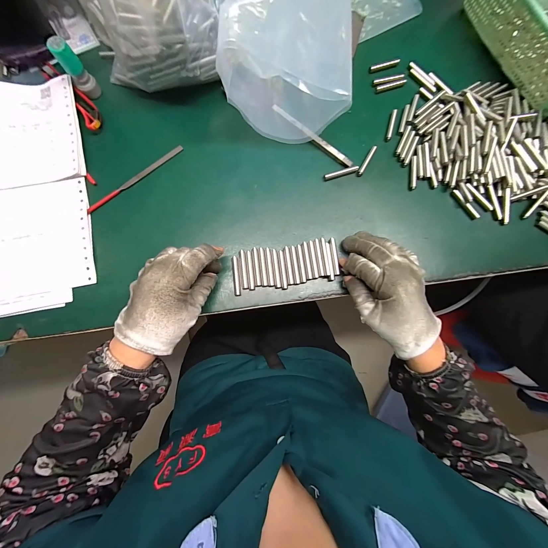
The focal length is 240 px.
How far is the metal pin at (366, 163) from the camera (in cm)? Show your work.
Edges: (375, 145), (357, 176)
Actual span ≈ 5.0 cm
Apparent span = √((375 - 357)² + (176 - 145)²) = 36 px
Distance from the camera = focal length × actual span / apparent span = 240 × 5.0 / 36 = 33.3 cm
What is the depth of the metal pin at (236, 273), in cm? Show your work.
Edges: (234, 255), (238, 296)
Actual span ≈ 5.0 cm
Apparent span = √((238 - 234)² + (296 - 255)²) = 41 px
Distance from the camera = focal length × actual span / apparent span = 240 × 5.0 / 41 = 29.3 cm
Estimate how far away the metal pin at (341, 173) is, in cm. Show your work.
Edges: (323, 178), (359, 168)
Actual span ≈ 5.0 cm
Apparent span = √((359 - 323)² + (178 - 168)²) = 37 px
Distance from the camera = focal length × actual span / apparent span = 240 × 5.0 / 37 = 32.4 cm
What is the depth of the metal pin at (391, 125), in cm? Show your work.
Edges: (395, 109), (387, 141)
Actual span ≈ 4.8 cm
Apparent span = √((395 - 387)² + (141 - 109)²) = 33 px
Distance from the camera = focal length × actual span / apparent span = 240 × 4.8 / 33 = 34.9 cm
